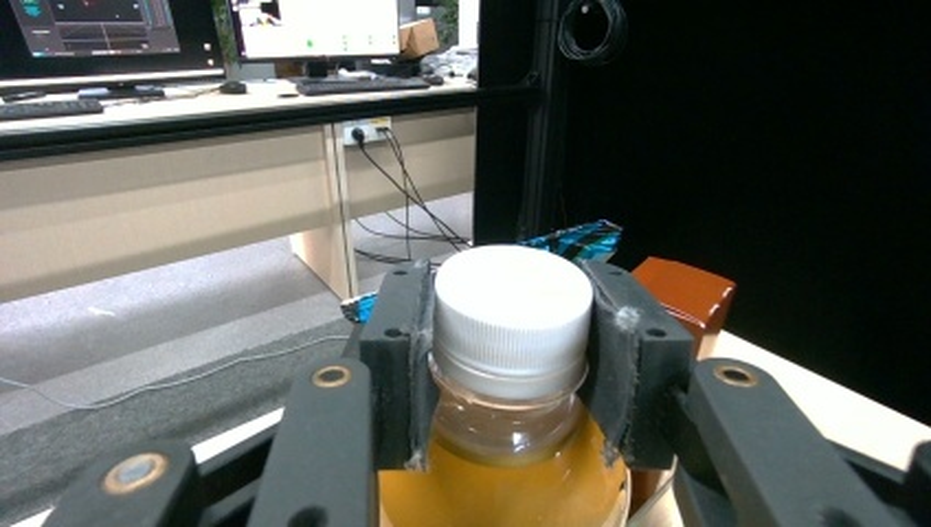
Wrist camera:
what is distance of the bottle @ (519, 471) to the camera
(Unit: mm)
Relative to the camera, the bottle @ (519, 471) sits at a depth of 83 mm.

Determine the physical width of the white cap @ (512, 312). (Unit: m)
The real-world width of the white cap @ (512, 312) is close to 0.025 m.

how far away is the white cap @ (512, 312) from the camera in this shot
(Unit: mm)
Looking through the camera, the white cap @ (512, 312) is about 76 mm away.

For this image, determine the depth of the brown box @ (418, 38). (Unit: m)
In this image, the depth of the brown box @ (418, 38) is roughly 1.906 m.

